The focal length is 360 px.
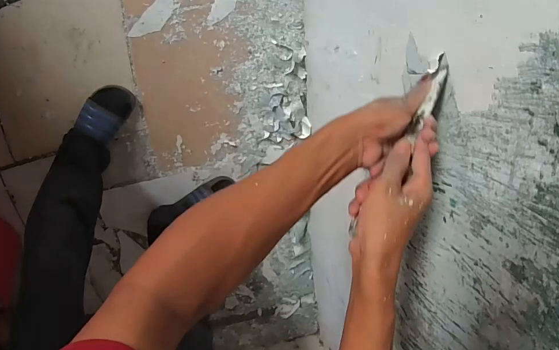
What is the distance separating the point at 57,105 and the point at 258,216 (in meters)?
0.711

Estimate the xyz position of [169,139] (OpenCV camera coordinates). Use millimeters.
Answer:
(-277, -89, 854)

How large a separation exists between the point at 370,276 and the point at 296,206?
3.42 inches

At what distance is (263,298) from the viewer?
123.0 cm

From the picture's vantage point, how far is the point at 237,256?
0.270 meters

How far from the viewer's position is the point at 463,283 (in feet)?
1.221

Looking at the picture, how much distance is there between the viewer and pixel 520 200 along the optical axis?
26.6 cm

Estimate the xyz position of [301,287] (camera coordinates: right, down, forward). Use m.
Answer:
(0.076, 0.409, 1.248)

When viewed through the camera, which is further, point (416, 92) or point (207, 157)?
point (207, 157)

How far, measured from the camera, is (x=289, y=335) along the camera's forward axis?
1333mm

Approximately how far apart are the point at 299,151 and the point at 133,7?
0.603 metres

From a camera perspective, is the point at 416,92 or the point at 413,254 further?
the point at 413,254

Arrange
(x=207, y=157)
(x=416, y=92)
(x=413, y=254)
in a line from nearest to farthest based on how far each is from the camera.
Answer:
(x=416, y=92) < (x=413, y=254) < (x=207, y=157)

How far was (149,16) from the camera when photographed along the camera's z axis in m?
0.681

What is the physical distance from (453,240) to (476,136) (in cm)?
13.6

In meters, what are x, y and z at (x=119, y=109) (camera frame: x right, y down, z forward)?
(-0.376, -0.151, 0.757)

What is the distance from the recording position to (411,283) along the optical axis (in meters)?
0.504

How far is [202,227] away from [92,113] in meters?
0.627

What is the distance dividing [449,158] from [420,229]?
0.130m

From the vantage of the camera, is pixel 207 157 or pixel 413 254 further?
pixel 207 157

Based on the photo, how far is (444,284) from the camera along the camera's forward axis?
0.413 m

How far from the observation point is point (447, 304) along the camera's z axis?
0.412 meters

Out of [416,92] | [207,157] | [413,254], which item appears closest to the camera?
[416,92]
